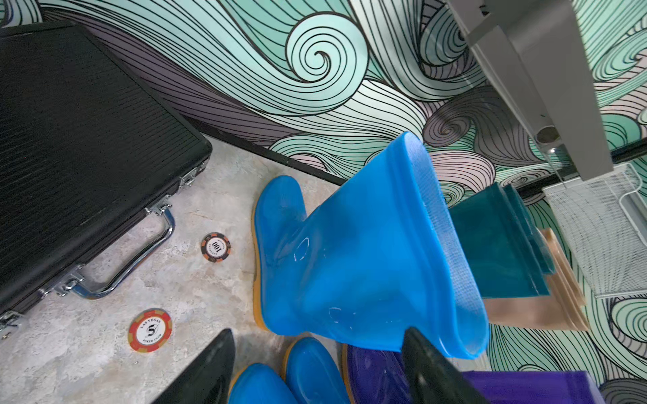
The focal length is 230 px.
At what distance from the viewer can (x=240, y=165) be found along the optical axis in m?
0.41

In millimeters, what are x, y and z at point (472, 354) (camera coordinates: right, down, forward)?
(93, 85, 138)

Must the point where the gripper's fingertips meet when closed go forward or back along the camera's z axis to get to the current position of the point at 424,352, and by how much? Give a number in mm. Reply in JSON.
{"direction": "back", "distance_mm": 18}

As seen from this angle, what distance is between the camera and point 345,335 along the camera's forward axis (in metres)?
0.21

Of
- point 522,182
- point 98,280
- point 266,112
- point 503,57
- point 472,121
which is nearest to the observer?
point 503,57

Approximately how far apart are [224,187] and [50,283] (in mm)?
214

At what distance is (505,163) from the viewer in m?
0.61

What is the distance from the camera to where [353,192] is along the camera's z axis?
0.704 ft

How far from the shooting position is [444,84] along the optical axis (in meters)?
0.40

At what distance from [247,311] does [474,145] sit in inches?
23.40

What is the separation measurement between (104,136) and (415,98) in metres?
0.46

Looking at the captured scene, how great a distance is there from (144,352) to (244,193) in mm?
230

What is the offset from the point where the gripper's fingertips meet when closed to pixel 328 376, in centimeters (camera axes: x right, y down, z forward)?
(1.2, 16.3, 20.8)

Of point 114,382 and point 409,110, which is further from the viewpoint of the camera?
point 409,110

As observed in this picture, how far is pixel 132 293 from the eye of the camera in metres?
0.26

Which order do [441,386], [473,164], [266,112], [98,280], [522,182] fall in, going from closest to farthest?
[441,386], [98,280], [266,112], [473,164], [522,182]

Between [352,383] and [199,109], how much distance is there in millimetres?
492

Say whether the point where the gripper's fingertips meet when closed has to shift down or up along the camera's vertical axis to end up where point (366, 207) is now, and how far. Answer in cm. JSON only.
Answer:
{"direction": "up", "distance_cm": 4.9}

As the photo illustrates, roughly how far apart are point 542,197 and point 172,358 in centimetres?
95.8

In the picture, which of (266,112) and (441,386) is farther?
(266,112)

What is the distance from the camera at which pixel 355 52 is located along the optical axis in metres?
0.34

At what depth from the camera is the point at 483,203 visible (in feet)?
1.18

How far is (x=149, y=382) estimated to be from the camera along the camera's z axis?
9.35 inches

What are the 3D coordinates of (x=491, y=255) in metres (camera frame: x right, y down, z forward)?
(0.263, 0.070, 0.345)

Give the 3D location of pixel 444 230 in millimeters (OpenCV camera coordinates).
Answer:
(96, 17, 174)

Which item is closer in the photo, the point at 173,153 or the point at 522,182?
the point at 173,153

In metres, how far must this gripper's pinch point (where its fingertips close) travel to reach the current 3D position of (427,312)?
0.09
